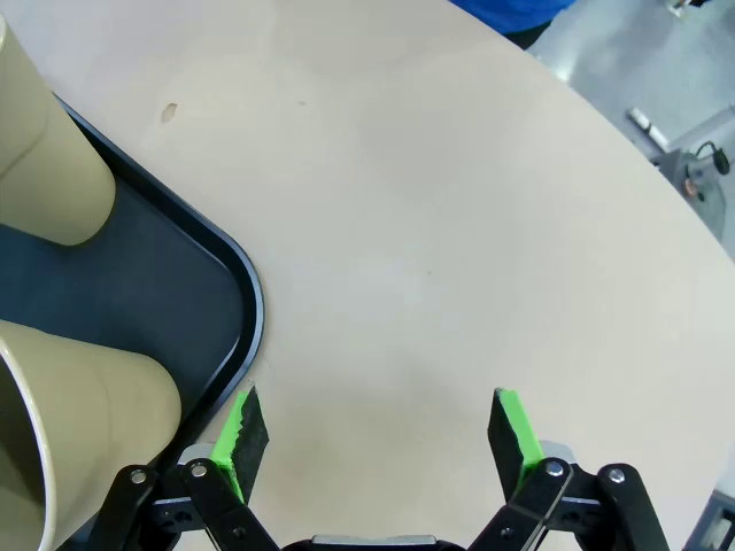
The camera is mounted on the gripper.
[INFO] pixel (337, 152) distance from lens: 27 cm.
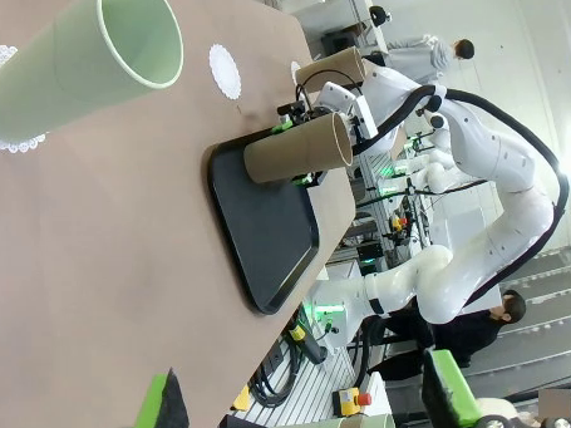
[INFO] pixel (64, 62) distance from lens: 25 cm.
